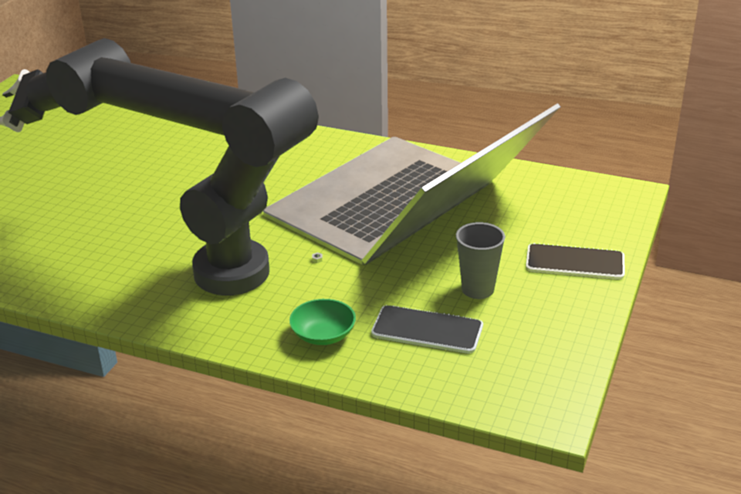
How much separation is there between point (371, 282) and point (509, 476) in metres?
0.87

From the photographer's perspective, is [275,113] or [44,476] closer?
[275,113]

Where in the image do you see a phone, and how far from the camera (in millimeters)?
(575, 261), 1659 millimeters

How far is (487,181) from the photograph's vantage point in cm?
184.1

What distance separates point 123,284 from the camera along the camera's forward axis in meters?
1.64

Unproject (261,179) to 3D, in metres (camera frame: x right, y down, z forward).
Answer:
(-0.156, -0.096, 1.499)

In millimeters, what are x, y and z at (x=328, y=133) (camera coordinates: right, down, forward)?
(-82, -220, 2047)

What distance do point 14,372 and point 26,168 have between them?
0.86 metres

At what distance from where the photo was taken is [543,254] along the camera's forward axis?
1677mm

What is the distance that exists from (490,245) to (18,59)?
2569mm

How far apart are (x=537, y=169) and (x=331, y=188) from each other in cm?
38.1

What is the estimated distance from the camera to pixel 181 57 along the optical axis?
4.23 m

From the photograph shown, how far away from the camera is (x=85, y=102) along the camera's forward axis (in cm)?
161.2

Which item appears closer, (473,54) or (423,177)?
(423,177)

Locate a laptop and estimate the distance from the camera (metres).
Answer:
[387,187], 1.851 metres

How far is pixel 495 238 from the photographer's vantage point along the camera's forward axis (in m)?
1.59

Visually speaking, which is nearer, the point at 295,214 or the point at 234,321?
the point at 234,321

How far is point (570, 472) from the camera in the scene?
2.32 m

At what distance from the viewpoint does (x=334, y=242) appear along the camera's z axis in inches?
67.23
